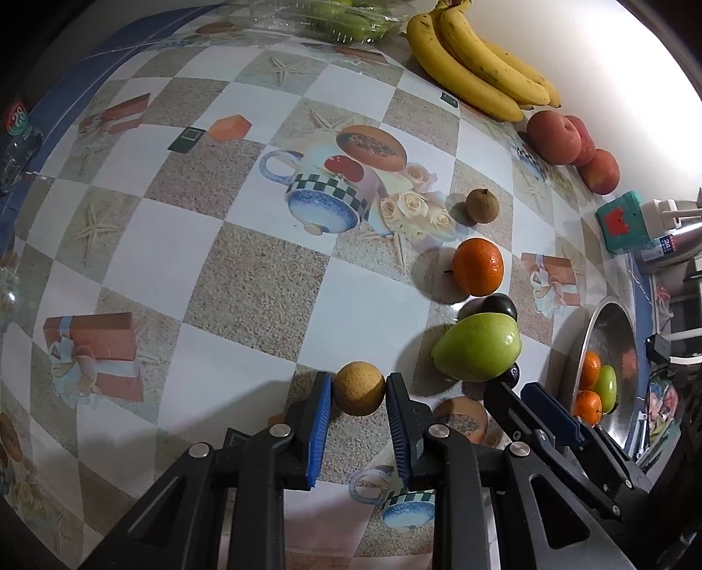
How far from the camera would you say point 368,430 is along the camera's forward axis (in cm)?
14.0

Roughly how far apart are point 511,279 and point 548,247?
0.251ft

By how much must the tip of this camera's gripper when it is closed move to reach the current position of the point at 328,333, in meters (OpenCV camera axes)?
(-0.014, -0.022, 0.013)

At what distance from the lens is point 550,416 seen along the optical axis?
130mm

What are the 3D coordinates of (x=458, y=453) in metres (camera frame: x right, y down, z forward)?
(0.030, 0.042, 0.066)

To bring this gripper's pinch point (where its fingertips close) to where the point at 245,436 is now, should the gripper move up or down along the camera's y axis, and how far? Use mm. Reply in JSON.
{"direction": "down", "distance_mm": 32}

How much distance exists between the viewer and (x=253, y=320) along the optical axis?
0.438 ft

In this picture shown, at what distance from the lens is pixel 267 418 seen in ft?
0.417

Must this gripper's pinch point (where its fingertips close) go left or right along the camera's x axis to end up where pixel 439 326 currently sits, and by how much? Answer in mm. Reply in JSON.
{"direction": "right", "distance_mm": 52}

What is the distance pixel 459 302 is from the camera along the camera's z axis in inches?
6.60

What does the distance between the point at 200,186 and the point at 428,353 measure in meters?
0.175

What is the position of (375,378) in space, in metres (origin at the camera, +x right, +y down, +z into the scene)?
(0.009, 0.031, 0.117)

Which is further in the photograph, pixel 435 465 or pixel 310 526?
pixel 310 526

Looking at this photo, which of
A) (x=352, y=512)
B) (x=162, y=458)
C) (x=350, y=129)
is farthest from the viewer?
(x=350, y=129)

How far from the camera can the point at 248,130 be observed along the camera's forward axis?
0.146 m

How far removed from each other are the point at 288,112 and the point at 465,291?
182 mm

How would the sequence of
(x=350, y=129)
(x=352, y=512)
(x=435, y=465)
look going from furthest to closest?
(x=350, y=129)
(x=352, y=512)
(x=435, y=465)

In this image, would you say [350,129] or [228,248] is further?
[350,129]

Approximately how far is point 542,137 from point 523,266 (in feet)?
0.611

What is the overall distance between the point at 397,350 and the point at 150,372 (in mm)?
141

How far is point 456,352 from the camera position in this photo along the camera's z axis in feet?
0.439

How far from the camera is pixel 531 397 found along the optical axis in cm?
15.0

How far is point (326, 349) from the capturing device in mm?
141

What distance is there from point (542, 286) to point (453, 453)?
197 millimetres

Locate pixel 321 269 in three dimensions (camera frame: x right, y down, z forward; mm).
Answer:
(-19, -22, 147)

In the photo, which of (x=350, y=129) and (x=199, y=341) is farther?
(x=350, y=129)

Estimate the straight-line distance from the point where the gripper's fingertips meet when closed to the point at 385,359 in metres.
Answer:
0.026
